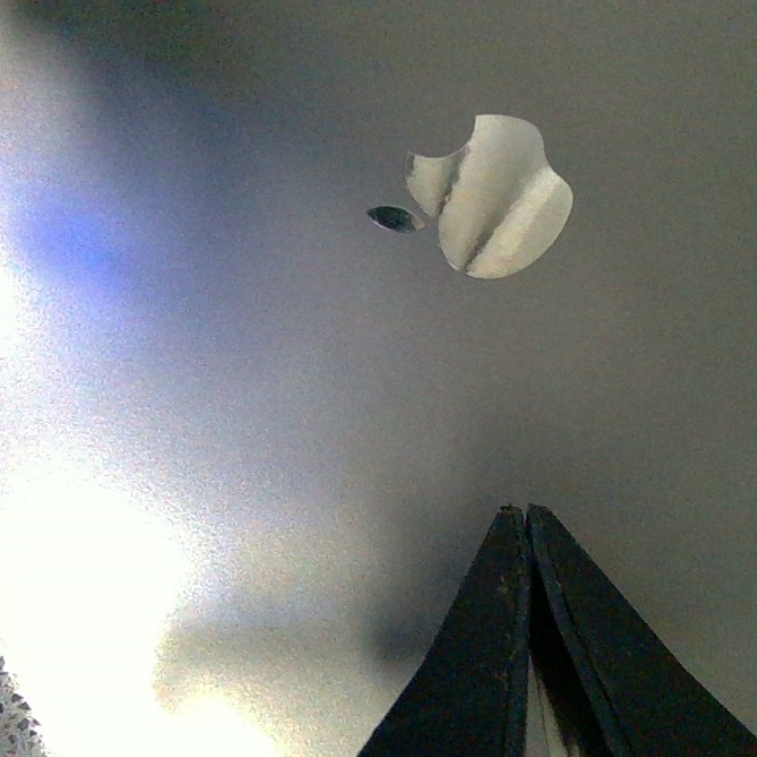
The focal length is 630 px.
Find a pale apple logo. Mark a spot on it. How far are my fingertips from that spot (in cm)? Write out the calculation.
Where the fingertips would meet: at (505, 527), depth ≈ 10.0 cm
Pale apple logo: at (492, 216), depth ≈ 11.8 cm
Forward = object depth − fingertip depth = 11.8 − 10.0 = 1.8 cm
Right of the fingertips ≈ -0.1 cm
Down from the fingertips ≈ -5.4 cm
Straight-line distance = √(forward² + right² + down²) = √(1.8² + (-0.1)² + (-5.4)²) = 5.7 cm
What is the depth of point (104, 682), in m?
0.09
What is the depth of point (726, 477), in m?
0.12
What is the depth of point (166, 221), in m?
0.10
